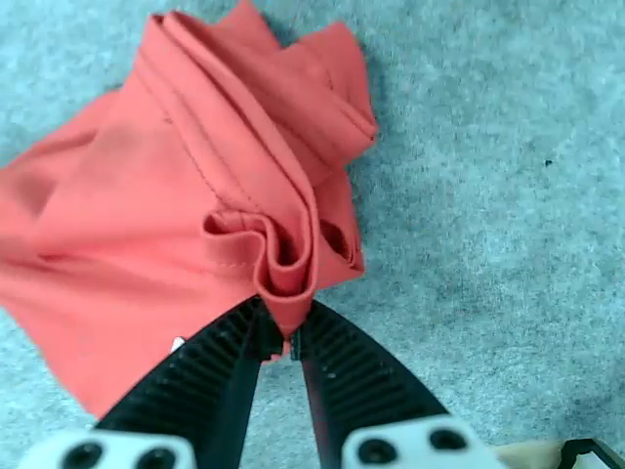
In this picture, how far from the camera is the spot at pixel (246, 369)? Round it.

The spot at pixel (246, 369) appears at a camera distance of 10cm.

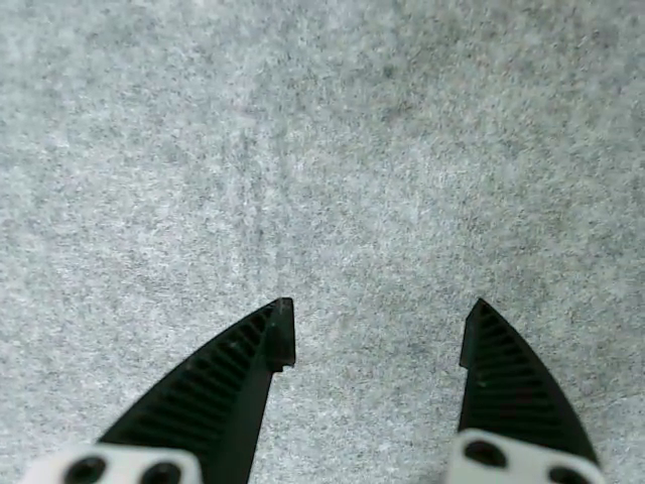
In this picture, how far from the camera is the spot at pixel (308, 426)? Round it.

The spot at pixel (308, 426) appears at a camera distance of 25cm.

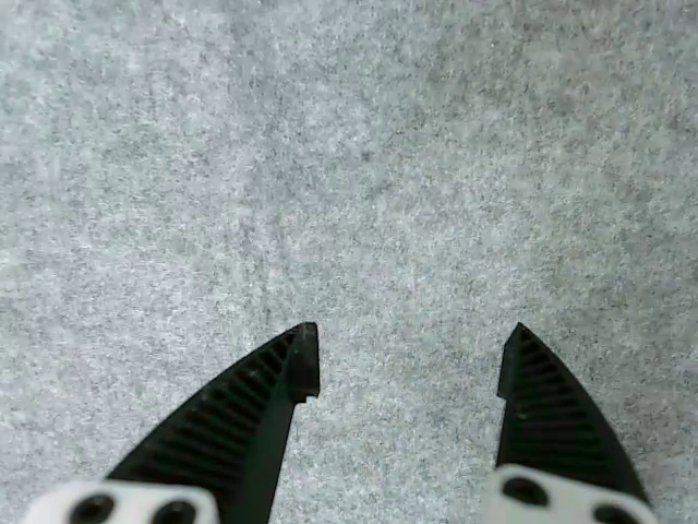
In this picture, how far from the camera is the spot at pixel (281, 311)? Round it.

The spot at pixel (281, 311) appears at a camera distance of 23cm.

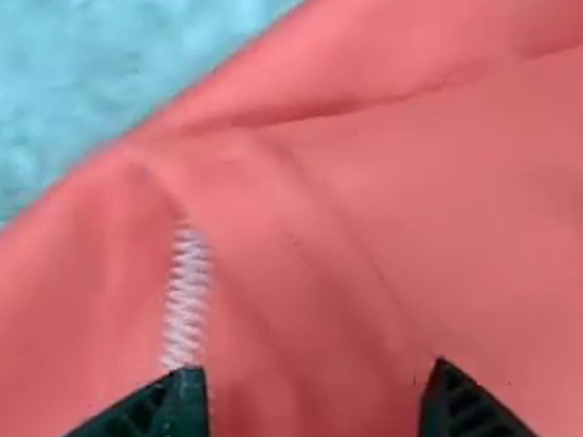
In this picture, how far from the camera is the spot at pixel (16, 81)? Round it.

The spot at pixel (16, 81) appears at a camera distance of 15cm.

